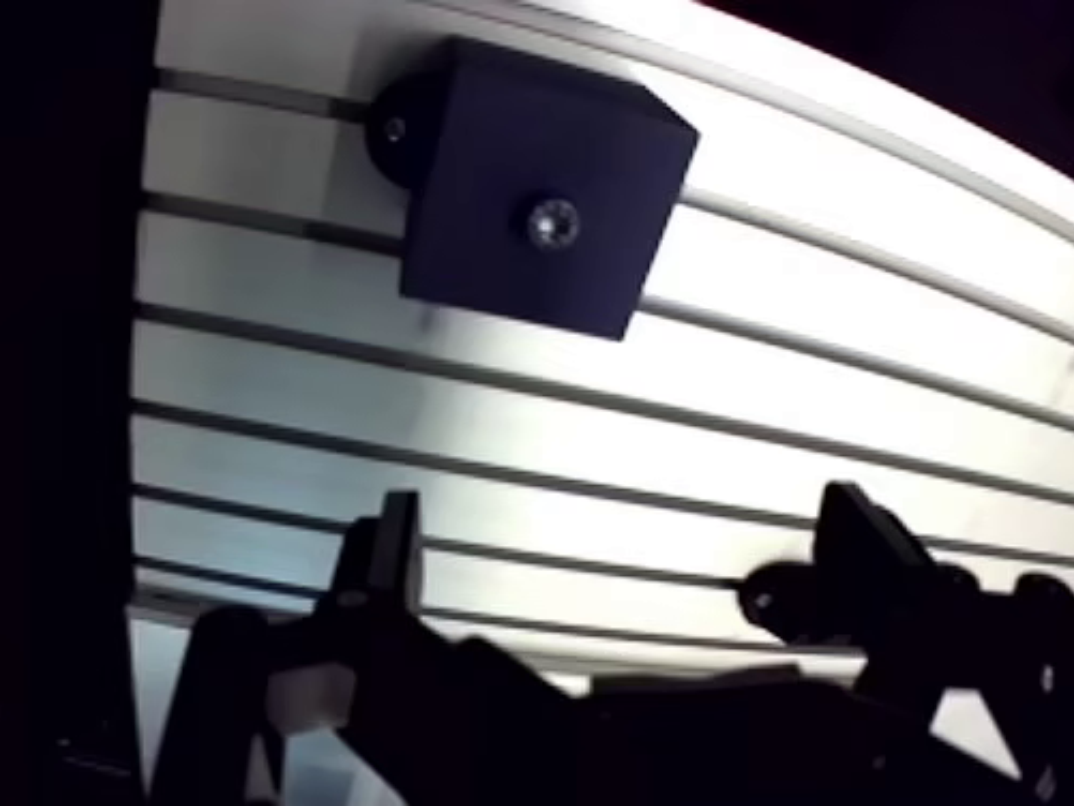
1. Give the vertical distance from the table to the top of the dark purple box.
3.0 inches
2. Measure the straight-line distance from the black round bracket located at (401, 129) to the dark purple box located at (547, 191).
2.9 inches
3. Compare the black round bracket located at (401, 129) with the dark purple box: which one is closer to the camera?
The dark purple box
